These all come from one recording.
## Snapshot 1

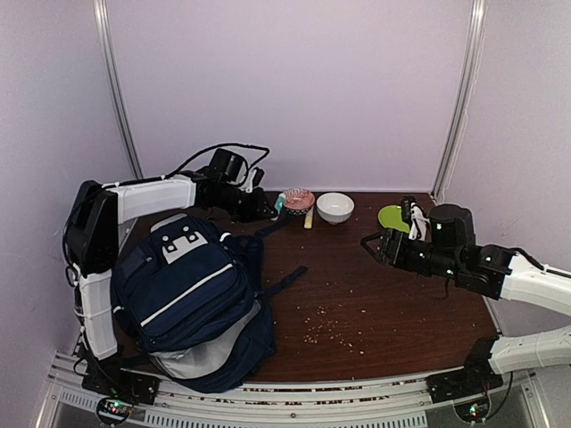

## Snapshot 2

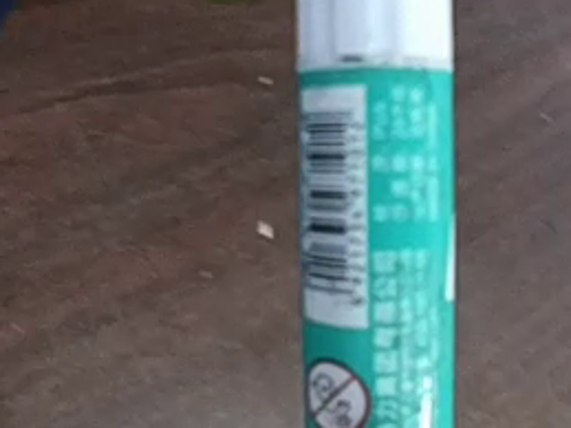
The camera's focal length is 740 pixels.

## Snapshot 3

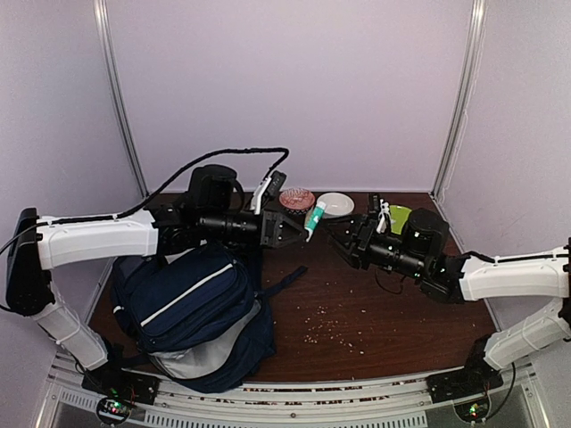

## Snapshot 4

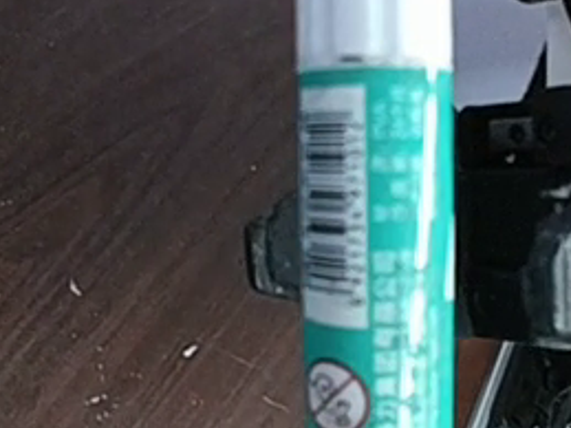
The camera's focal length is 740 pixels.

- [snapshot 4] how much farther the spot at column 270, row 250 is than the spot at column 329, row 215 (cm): 7.2
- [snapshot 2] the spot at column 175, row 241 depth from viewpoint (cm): 24.2
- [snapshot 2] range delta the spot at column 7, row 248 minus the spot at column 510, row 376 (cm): -9.2
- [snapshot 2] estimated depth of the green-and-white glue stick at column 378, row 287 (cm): 8.5
